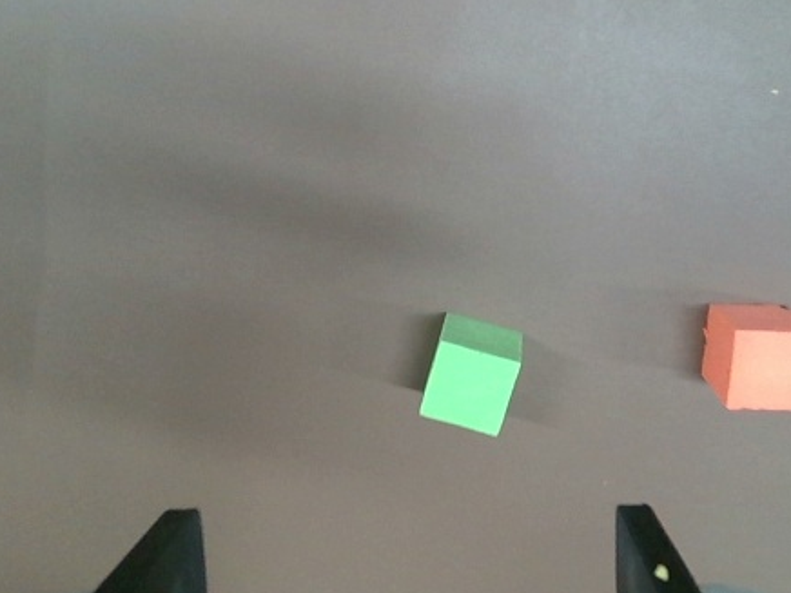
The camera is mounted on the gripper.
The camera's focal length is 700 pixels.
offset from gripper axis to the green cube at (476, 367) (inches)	right: 1.0, down: 2.1
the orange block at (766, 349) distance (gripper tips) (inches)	15.0
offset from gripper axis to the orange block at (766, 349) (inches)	right: 8.8, down: 1.4
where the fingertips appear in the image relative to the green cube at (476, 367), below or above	below
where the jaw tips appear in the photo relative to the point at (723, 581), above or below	above
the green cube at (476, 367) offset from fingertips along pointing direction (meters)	0.322
